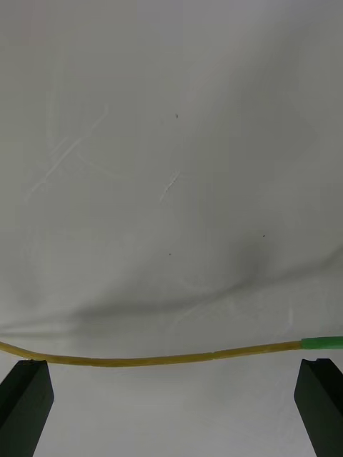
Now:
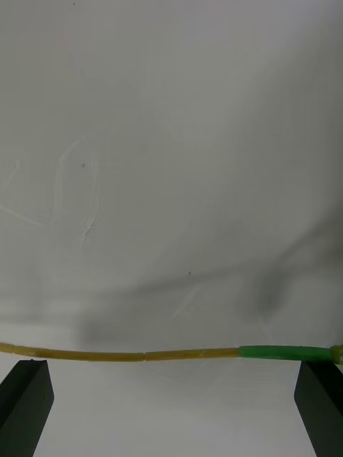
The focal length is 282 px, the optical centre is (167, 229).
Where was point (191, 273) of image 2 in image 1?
[263, 233]
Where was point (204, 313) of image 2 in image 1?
[267, 275]
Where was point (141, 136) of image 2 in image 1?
[241, 81]
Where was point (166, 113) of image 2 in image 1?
[271, 58]
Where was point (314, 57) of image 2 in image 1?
out of view
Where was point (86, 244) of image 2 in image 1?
[162, 199]
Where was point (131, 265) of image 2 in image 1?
[205, 224]
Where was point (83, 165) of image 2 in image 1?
[174, 109]
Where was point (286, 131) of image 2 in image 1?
out of view
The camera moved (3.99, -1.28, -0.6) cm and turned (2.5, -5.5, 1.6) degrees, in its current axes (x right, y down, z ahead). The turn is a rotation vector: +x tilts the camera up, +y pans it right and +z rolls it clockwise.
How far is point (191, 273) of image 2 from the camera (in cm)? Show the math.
In image 1: (263, 233)
Lens distortion: small
With the camera's turn undone = (263, 233) rotated by (-2.5, 5.5, -1.6) degrees = (295, 243)
Parallax in x = 295 − 191 = 104 px
Pixels from centre = 295 − 167 = 128 px
Depth = (focal length × move right − pixels from centre × move ahead) / parallax = (282 × 3.99 − 128 × (-0.6)) / 104 = (1125.18 − (-76.8)) / 104 = 1201.98 / 104 = 11.6 cm
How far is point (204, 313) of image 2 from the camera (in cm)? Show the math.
In image 1: (267, 275)
Lens distortion: small
With the camera's turn undone = (267, 275) rotated by (-2.5, 5.5, -1.6) degrees = (301, 287)
Parallax in x = 301 − 204 = 97 px
Pixels from centre = 301 − 167 = 134 px
Depth = (focal length × move right − pixels from centre × move ahead) / parallax = (282 × 3.99 − 134 × (-0.6)) / 97 = (1125.18 − (-80.4)) / 97 = 1205.58 / 97 = 12.4 cm
